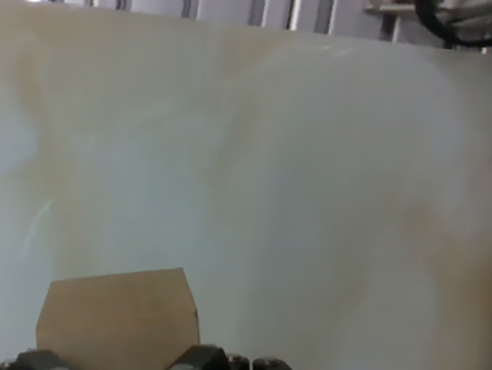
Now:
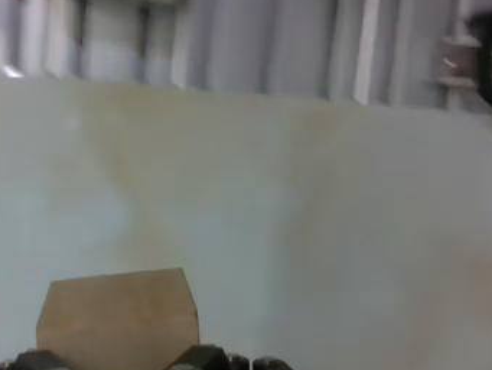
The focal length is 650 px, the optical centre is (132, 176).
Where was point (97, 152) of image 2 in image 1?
[8, 76]
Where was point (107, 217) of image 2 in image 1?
[17, 147]
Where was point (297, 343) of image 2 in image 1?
[223, 293]
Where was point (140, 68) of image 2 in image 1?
out of view
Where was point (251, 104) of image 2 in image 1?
[177, 30]
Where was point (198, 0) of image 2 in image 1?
out of view
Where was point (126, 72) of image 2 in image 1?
out of view
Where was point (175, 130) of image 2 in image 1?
[93, 56]
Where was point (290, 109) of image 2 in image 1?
[219, 37]
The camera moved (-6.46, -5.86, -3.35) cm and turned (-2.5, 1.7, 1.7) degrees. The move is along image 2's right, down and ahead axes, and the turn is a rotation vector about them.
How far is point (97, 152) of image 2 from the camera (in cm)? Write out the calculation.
Match in image 1: (8, 76)
Lens distortion: small
Without the rotation = (8, 76) rotated by (2.5, -1.7, -1.7) degrees = (-17, 50)
Disparity in x = -17 − 97 = -114 px
Pixels from centre = -17 − 132 = -149 px
Depth = (focal length × move right − pixels from centre × move ahead) / disparity = (650 × (-6.46) − (-149) × (-3.35)) / (-114) = (-4199 − 499.15) / (-114) = -4698.15 / (-114) = 41.2 cm
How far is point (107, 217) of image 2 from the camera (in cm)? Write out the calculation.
Match in image 1: (17, 147)
Lens distortion: small
Without the rotation = (17, 147) rotated by (2.5, -1.7, -1.7) degrees = (-5, 122)
Disparity in x = -5 − 107 = -112 px
Pixels from centre = -5 − 132 = -137 px
Depth = (focal length × move right − pixels from centre × move ahead) / disparity = (650 × (-6.46) − (-137) × (-3.35)) / (-112) = (-4199 − 458.95) / (-112) = -4657.95 / (-112) = 41.6 cm
